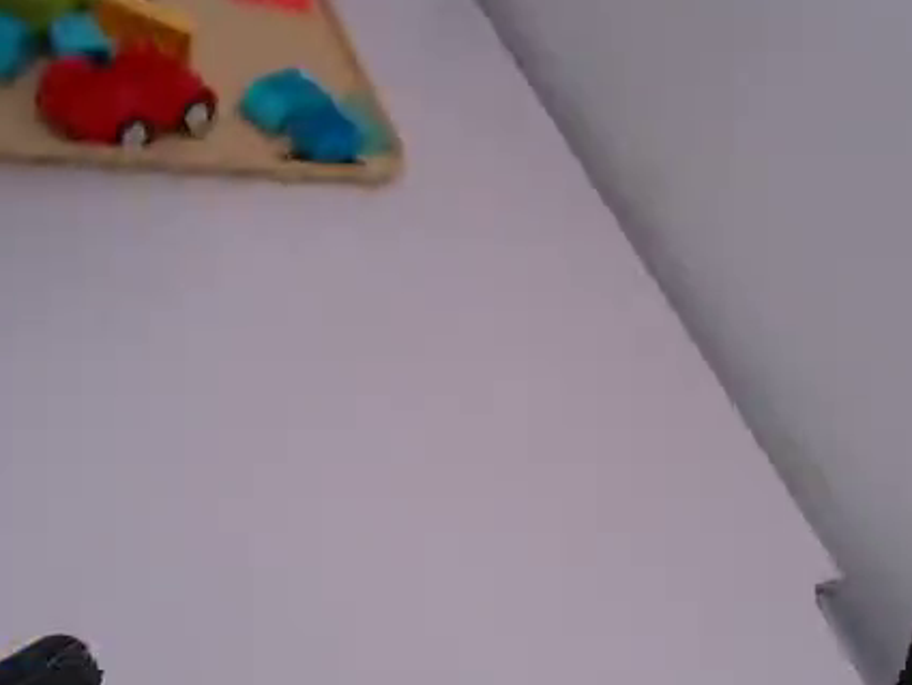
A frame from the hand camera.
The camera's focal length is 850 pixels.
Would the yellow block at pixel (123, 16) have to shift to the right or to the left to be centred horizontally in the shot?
right
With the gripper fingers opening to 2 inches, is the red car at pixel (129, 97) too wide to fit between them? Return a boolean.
true
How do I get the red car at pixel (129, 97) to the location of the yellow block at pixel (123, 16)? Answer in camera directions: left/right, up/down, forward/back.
left: 1 inch, up: 3 inches, forward: 2 inches
